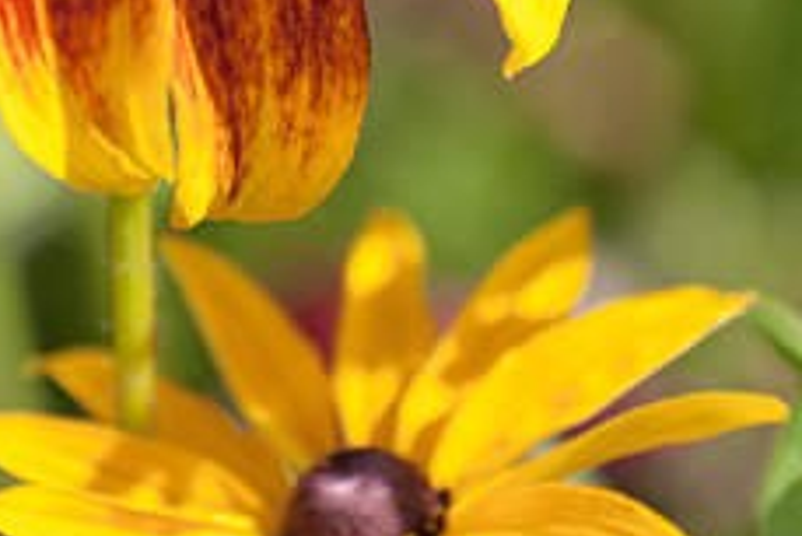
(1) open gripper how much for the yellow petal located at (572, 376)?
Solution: 7 millimetres.
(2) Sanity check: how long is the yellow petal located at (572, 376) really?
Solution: 28 millimetres.
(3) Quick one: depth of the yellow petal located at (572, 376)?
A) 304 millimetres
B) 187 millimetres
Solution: A)
